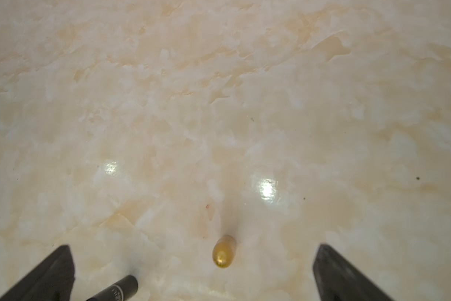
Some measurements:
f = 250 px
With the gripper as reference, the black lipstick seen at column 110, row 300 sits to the left.
